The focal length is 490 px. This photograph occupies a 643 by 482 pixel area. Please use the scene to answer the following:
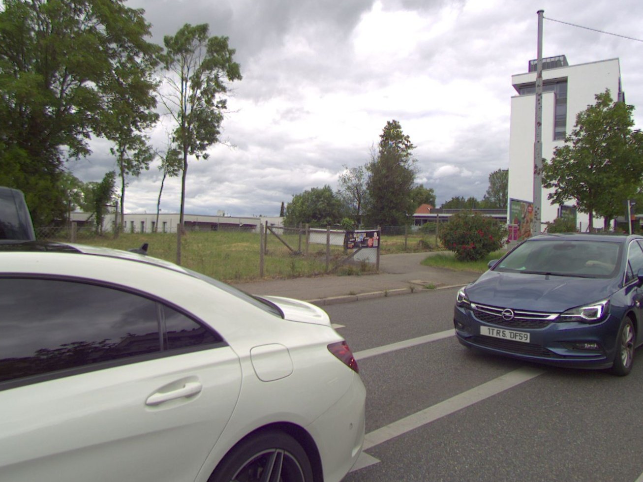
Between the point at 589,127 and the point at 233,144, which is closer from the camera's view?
the point at 589,127

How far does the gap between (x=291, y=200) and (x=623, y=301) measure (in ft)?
175

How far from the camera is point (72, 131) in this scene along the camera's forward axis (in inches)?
1076

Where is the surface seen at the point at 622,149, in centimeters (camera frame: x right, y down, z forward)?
(1589, -469, 2723)

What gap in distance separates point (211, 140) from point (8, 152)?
12.3 m

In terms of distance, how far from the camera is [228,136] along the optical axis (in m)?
33.9

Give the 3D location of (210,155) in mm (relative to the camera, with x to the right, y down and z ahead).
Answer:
(-7481, -5507, 32130)

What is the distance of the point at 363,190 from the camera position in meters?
60.9

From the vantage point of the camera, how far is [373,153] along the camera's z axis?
61.9m

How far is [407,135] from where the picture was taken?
64801 millimetres

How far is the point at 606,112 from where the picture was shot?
87.3 feet

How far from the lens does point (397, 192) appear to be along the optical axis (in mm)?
59521

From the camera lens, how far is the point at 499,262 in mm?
6743

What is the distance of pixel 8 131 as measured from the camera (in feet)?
69.6

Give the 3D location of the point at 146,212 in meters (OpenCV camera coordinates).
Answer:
(-23.45, -3.64, 63.84)

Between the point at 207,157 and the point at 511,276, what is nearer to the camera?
the point at 511,276

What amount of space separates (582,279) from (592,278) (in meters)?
0.12

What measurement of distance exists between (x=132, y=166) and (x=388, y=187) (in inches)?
1242

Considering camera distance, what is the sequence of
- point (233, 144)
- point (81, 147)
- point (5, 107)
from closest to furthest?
point (5, 107) < point (81, 147) < point (233, 144)

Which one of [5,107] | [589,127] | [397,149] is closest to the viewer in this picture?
[5,107]

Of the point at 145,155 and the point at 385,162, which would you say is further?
the point at 385,162

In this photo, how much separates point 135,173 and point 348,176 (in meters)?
30.4

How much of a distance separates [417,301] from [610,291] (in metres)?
5.07
